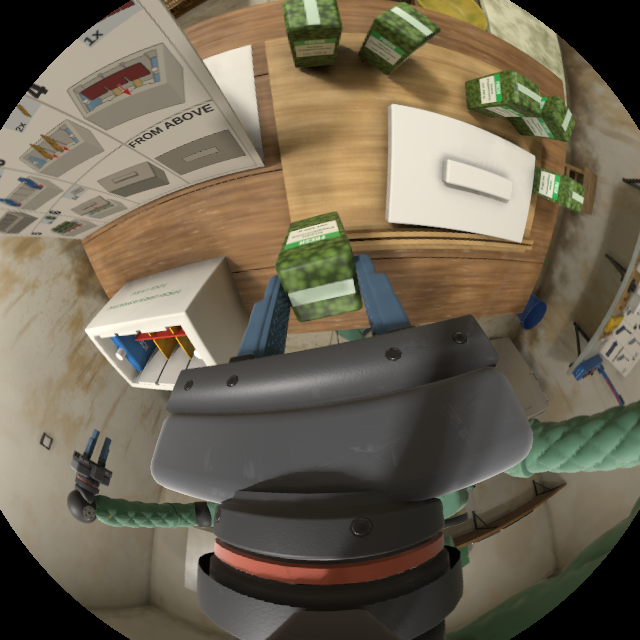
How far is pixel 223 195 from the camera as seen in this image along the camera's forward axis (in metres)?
0.259

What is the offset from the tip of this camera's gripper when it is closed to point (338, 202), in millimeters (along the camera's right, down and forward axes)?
(24, -126, 118)

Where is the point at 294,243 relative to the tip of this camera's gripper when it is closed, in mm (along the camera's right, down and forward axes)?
(-18, -23, -2)

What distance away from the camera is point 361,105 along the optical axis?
180 millimetres

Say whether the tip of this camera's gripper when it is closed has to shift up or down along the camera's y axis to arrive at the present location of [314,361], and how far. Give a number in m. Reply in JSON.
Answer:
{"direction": "down", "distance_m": 0.041}

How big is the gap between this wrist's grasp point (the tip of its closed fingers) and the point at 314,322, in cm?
26.5

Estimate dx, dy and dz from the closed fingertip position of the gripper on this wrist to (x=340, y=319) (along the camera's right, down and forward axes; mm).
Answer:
(37, 28, 259)

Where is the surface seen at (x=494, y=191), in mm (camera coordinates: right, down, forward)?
(232, -171, 199)

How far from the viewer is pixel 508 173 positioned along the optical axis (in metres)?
0.190

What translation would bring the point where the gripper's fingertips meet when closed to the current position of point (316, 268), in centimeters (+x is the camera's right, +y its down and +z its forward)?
(-0.3, 0.0, -2.5)

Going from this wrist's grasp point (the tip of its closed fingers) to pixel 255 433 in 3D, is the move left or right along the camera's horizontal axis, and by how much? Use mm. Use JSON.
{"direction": "left", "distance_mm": 17}

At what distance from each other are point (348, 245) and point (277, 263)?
43 millimetres

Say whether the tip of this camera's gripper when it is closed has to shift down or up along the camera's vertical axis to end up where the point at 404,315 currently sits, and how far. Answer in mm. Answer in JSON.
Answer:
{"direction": "down", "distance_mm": 27}

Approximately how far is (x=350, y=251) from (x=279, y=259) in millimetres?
44

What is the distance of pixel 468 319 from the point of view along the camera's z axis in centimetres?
6.0

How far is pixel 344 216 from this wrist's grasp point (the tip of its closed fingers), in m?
0.174

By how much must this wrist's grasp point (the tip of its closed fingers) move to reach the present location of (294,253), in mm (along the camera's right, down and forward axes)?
(-17, -12, -16)

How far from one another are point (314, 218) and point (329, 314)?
3.90 inches

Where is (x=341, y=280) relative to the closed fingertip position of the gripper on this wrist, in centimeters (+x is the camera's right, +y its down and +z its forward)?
(1.2, 0.6, -1.9)

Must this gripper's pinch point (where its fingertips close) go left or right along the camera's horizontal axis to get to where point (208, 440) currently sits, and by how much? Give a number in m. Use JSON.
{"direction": "left", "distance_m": 0.032}
